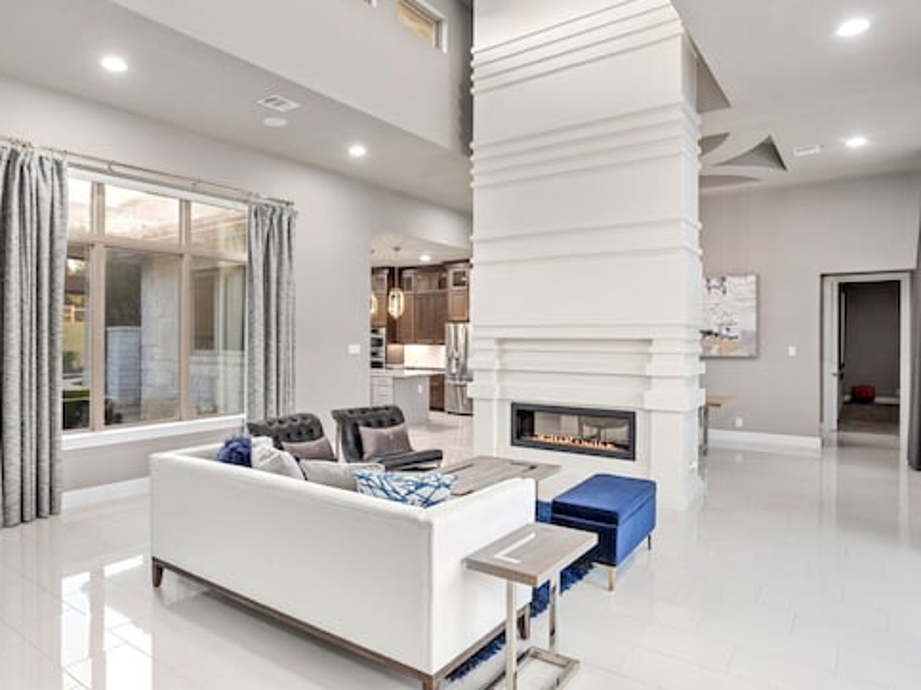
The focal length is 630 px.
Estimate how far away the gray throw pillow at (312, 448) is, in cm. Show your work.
Endpoints: (284, 450), (331, 444)
Physical size ≈ 35.4 cm
Size in pixels = √((331 − 284)² + (450 − 444)²) = 47 px
Distance = focal length × physical size ÷ size in pixels = 630 × 35.4 ÷ 47 = 474.5 cm
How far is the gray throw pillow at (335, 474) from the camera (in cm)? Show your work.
Endpoints: (299, 465), (383, 469)
Physical size ≈ 38.9 cm
Size in pixels = √((383 − 299)² + (469 − 465)²) = 84 px
Distance = focal length × physical size ÷ size in pixels = 630 × 38.9 ÷ 84 = 291.8 cm
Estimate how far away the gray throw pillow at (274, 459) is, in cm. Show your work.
Endpoints: (251, 456), (301, 469)
Physical size ≈ 26.0 cm
Size in pixels = √((301 − 251)² + (469 − 456)²) = 52 px
Distance = focal length × physical size ÷ size in pixels = 630 × 26.0 ÷ 52 = 315.0 cm
